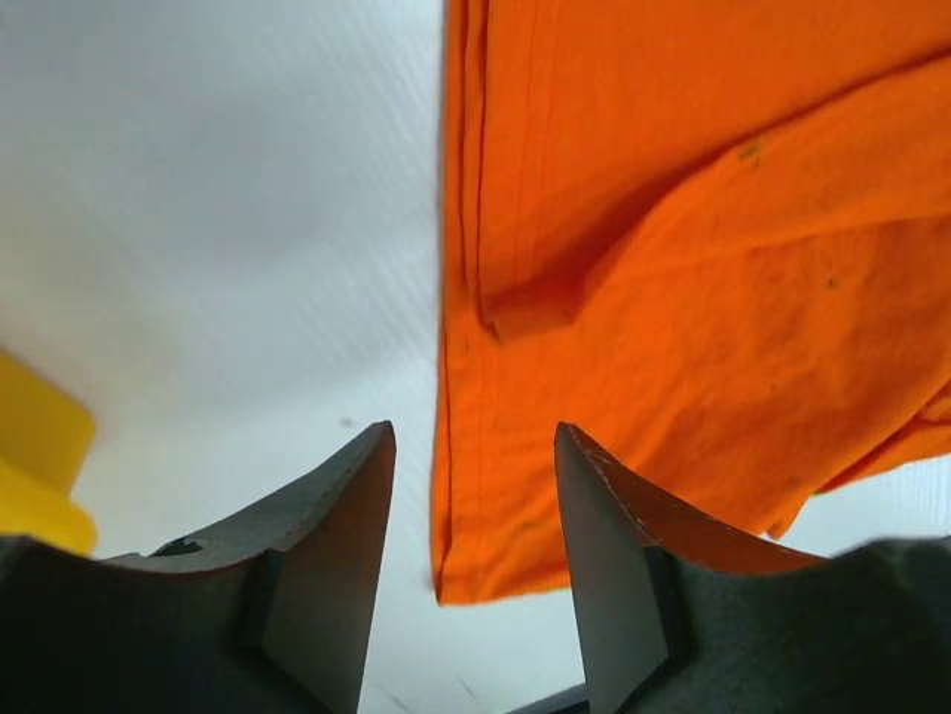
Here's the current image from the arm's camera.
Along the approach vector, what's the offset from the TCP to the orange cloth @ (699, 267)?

Projected onto the approach axis, the distance from the fingertips to the orange cloth comes to 8.4 centimetres.

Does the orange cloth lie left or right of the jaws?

With the gripper as reference, the orange cloth sits to the right.

